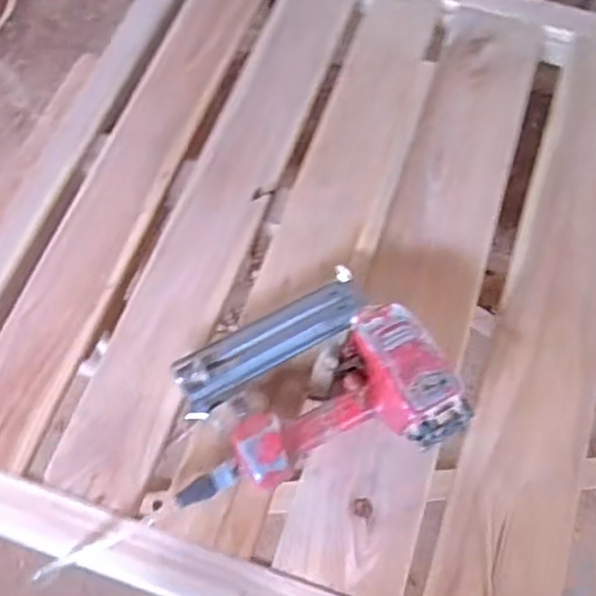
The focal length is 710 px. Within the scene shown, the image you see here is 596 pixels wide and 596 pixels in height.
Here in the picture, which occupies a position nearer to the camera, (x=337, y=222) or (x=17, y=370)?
(x=17, y=370)

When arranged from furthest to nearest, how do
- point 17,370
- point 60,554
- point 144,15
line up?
1. point 144,15
2. point 17,370
3. point 60,554

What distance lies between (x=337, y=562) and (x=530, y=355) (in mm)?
335

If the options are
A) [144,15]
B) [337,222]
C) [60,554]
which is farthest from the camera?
[144,15]

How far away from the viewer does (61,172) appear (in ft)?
3.115

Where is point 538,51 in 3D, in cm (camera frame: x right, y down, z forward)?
(36.0, -36.9, 107.6)

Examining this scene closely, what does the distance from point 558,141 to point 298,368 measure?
492mm

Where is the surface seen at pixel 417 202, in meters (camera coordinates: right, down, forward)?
(0.156, -0.125, 0.937)

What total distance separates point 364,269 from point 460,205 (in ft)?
0.552

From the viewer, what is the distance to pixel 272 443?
0.732 meters

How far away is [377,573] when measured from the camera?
74.9cm

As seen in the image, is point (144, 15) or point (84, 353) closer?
point (84, 353)

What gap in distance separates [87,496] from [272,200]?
434 millimetres

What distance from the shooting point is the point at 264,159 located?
96.3cm

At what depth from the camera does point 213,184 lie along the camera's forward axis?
94.5 cm

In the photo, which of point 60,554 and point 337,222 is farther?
point 337,222

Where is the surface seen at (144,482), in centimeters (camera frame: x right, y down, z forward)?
(-16.8, 20.2, 77.4)

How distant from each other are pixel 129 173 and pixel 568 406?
0.621m

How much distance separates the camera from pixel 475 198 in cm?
93.9

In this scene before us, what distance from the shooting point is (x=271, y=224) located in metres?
0.928

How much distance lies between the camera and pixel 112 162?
0.951 meters

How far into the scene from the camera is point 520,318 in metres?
0.879

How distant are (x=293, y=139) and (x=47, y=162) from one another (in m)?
0.335
